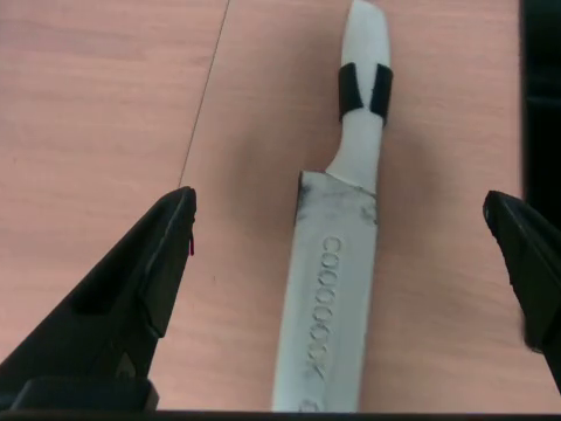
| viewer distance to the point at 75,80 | 28 cm |
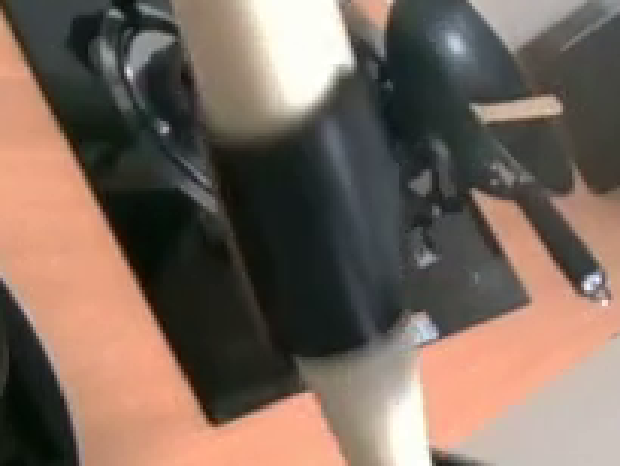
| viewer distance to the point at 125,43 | 75 cm |
